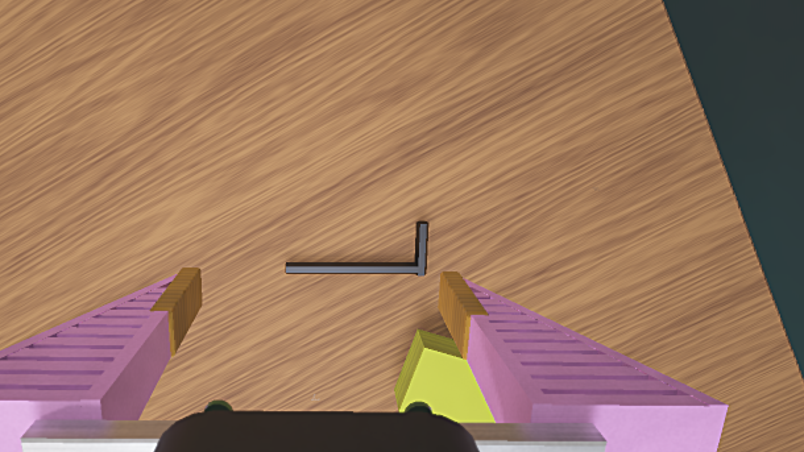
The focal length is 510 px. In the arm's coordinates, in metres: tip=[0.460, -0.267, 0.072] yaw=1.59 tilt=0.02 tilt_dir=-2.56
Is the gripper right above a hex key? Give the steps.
Hex key: at (372, 266)
Spot straight below the gripper: (324, 216)
Gap right in the image ≈ 0.025 m
Gap up in the image ≈ -0.024 m
Image right, in the arm's axes = (cos(yaw), sin(yaw)) = (cos(1.59), sin(1.59)) = (-0.019, 1.000)
Image up, in the arm's axes = (-sin(yaw), cos(yaw)) = (-1.000, -0.019)
Move = gap right × image right + gap up × image up = 0.025 × (-0.019, 1.000) + (-0.024) × (-1.000, -0.019) = (0.024, 0.025) m
New position = tip + move = (0.460, -0.267) + (0.024, 0.025) = (0.484, -0.242) m
Length of the move = √(0.024² + 0.025²) = 0.035 m
Lined up (within 0.02 m)? 0.035 ≥ 0.02, so no
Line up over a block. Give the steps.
Block: at (440, 381)
Spot straight below the gripper: (324, 216)
Gap right in the image ≈ 0.059 m
Gap up in the image ≈ -0.079 m
Image right, in the arm's axes = (cos(yaw), sin(yaw)) = (cos(1.59), sin(1.59)) = (-0.019, 1.000)
Image up, in the arm's axes = (-sin(yaw), cos(yaw)) = (-1.000, -0.019)
Move = gap right × image right + gap up × image up = 0.059 × (-0.019, 1.000) + (-0.079) × (-1.000, -0.019) = (0.078, 0.061) m
New position = tip + move = (0.460, -0.267) + (0.078, 0.061) = (0.538, -0.206) m
Length of the move = √(0.078² + 0.061²) = 0.099 m
Lined up before moving (within 0.02 m)? 0.099 ≥ 0.02, so no
